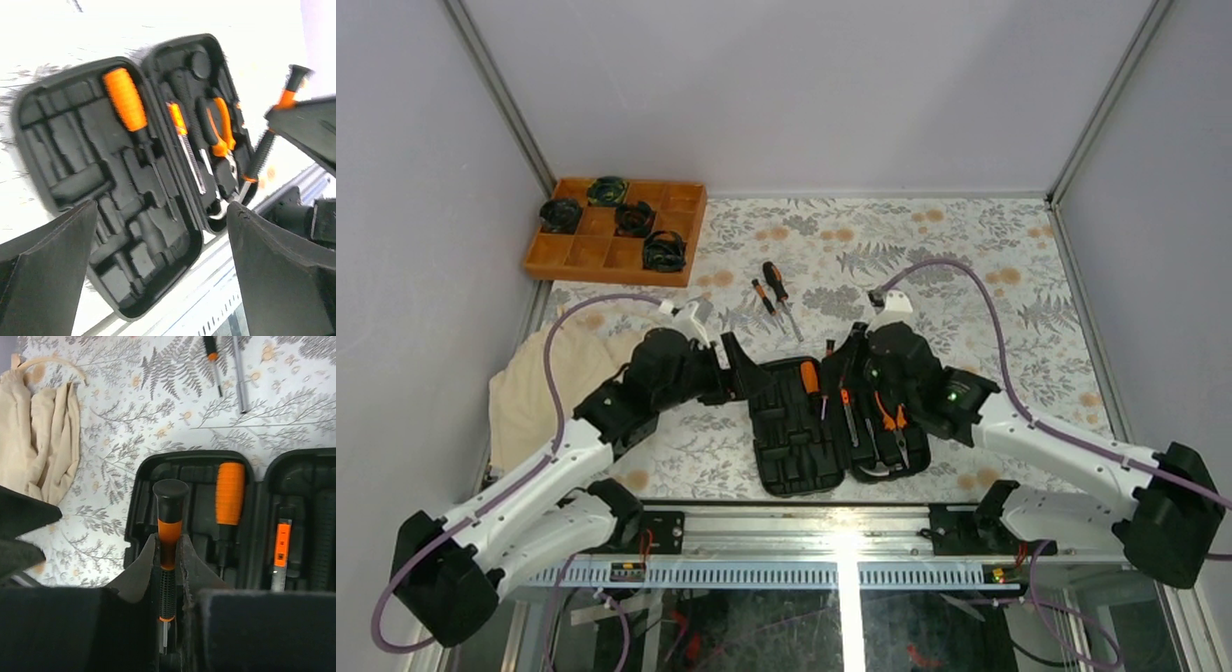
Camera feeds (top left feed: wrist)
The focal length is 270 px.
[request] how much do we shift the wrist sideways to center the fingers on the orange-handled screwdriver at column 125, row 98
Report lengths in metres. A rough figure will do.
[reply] left by 0.04 metres
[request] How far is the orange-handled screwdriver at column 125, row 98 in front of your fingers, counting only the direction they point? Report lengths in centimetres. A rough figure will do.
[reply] 15 centimetres
